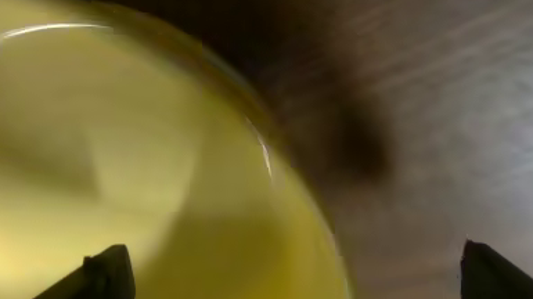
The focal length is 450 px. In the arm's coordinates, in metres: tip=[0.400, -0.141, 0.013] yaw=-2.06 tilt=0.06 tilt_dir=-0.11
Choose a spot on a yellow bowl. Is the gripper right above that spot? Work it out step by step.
Yellow bowl: pixel (0, 164)
Spot straight below the gripper: (288, 208)
Offset right in the image ≈ -0.073 m
Offset up in the image ≈ 0.012 m
Image right, in the arm's axes = (cos(yaw), sin(yaw)) = (cos(-2.06), sin(-2.06)) = (-0.470, -0.883)
Image up, in the arm's axes = (-sin(yaw), cos(yaw)) = (0.883, -0.470)
Move = offset right * image right + offset up * image up = -0.073 * (-0.470, -0.883) + 0.012 * (0.883, -0.470) = (0.045, 0.059) m
Target = tip + move = (0.400, -0.141) + (0.045, 0.059) = (0.445, -0.082) m
Length of the move = sqrt(0.045^2 + 0.059^2) = 0.074 m
Lined up (within 0.02 m)? 0.074 >= 0.02, so no
